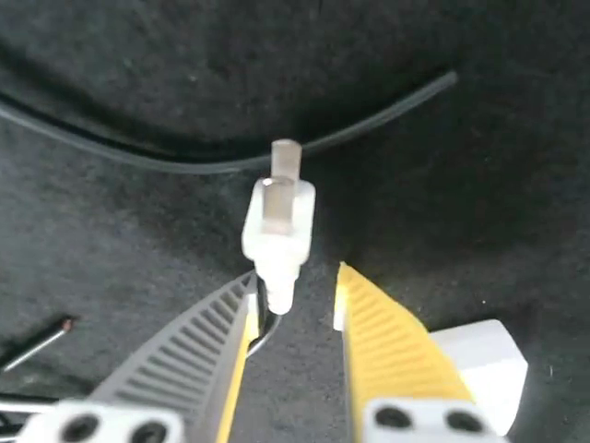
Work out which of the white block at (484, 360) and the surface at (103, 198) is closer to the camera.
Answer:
The surface at (103, 198)
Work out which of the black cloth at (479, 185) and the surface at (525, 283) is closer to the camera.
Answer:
The black cloth at (479, 185)
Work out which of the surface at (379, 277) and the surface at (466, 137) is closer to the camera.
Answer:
The surface at (466, 137)
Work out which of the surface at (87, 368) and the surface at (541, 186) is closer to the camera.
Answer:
The surface at (541, 186)
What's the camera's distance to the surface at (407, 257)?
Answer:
Around 0.125 m
